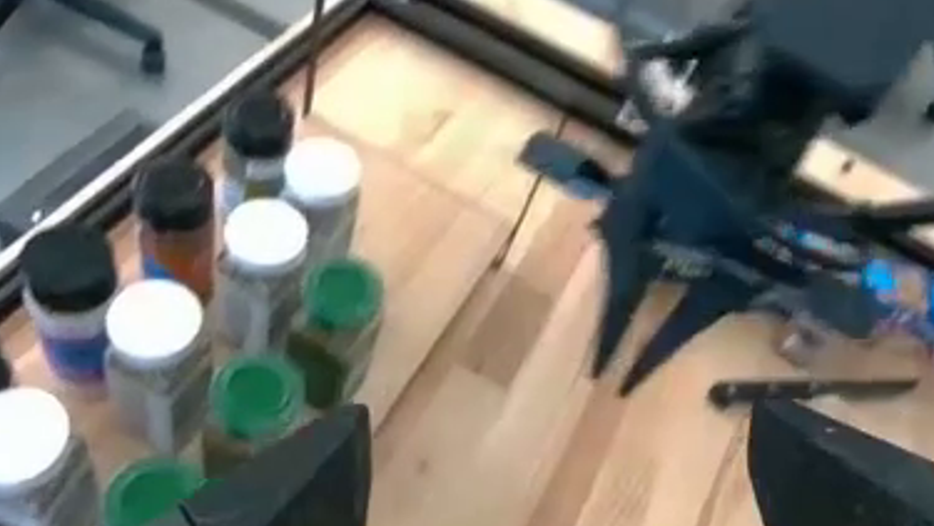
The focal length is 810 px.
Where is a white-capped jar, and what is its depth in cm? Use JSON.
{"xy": [160, 362], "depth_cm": 39.5}
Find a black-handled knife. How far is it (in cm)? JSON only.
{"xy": [731, 392], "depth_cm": 64.9}
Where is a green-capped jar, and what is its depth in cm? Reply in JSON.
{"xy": [342, 287], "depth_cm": 44.2}
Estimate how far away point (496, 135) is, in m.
0.778
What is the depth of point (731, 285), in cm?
36.3
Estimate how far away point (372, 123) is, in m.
0.744
